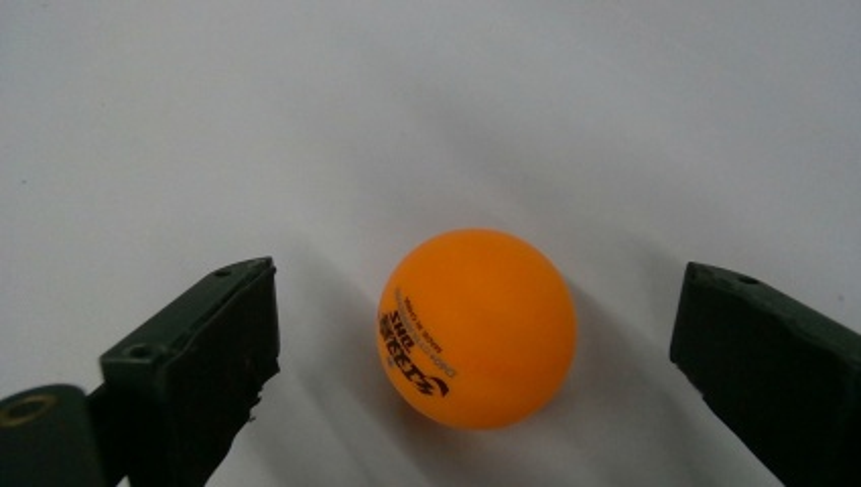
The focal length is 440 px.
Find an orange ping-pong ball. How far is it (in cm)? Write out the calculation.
Pixel: (478, 327)
Endpoints: (376, 329), (575, 329)
Apparent size = 575 − 376 = 199 px
True size ≈ 3.7 cm
Distance from the camera = focal length × true size / apparent size = 440 × 3.7 / 199 = 8.2 cm
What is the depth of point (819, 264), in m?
0.111
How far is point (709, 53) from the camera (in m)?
0.140
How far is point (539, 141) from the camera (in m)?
0.129
